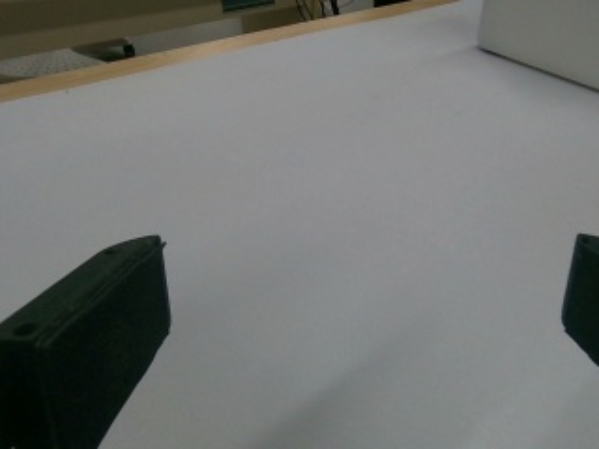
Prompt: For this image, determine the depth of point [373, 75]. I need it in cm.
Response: 36.8 centimeters

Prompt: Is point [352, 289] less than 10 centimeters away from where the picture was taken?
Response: nope

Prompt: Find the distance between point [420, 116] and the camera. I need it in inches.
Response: 12.2 inches

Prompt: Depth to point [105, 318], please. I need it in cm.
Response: 7.2 centimeters

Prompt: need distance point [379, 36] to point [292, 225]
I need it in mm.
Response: 325 millimeters

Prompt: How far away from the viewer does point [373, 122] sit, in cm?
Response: 30.4 centimeters

